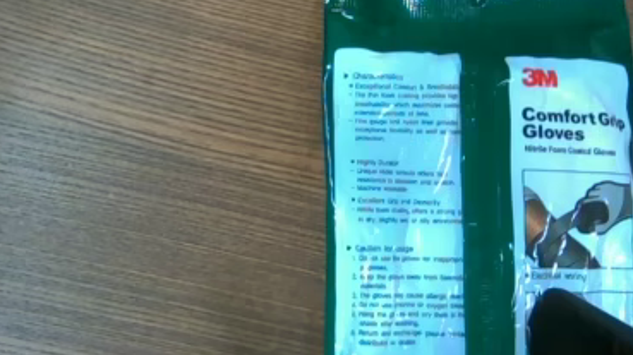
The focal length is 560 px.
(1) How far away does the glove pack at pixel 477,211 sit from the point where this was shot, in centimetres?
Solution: 23.4 centimetres
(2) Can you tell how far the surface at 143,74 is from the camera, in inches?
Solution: 8.9 inches
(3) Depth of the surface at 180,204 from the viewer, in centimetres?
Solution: 22.7 centimetres
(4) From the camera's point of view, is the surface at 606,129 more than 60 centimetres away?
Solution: No
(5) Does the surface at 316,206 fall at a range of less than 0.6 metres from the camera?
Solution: Yes
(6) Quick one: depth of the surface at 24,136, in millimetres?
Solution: 216 millimetres
